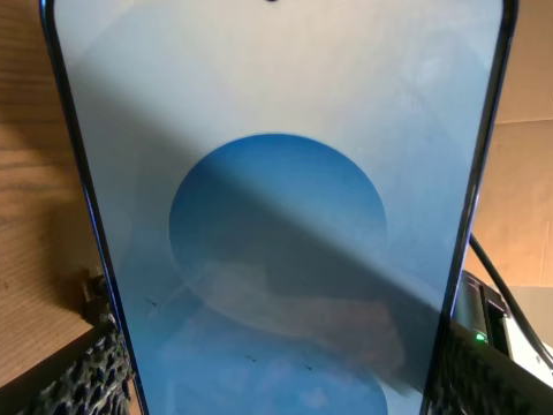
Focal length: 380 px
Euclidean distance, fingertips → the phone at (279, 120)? That's about 56 millimetres.
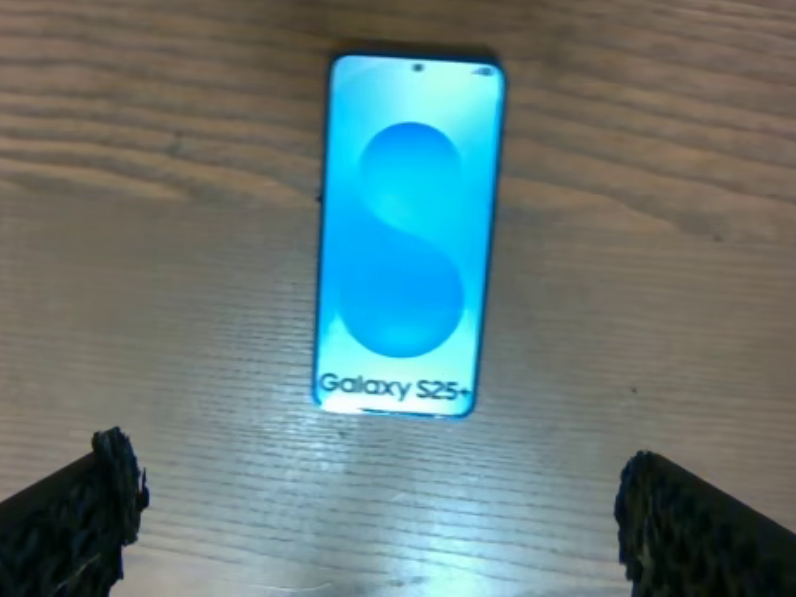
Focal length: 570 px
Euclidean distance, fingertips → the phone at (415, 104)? That's about 178 millimetres.
